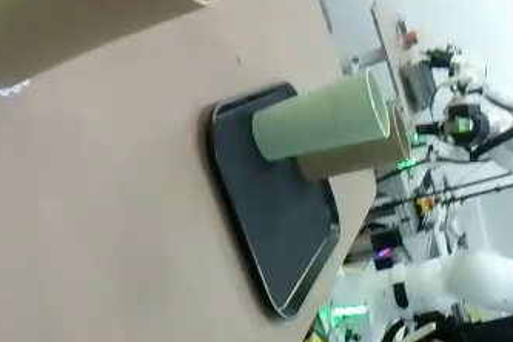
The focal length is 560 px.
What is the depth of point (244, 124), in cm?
66.0
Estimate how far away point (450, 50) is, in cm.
272.1
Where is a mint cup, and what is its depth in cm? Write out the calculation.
Position in the image: (342, 114)
Opposite edges: (311, 92), (329, 148)
Size in pixels = √((329 − 311)² + (148 − 92)²) = 59 px
Physical size ≈ 7.1 cm
Distance = focal length × physical size / size in pixels = 560 × 7.1 / 59 = 67.4 cm
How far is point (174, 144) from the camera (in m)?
0.51
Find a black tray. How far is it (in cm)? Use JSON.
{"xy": [284, 214], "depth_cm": 72.3}
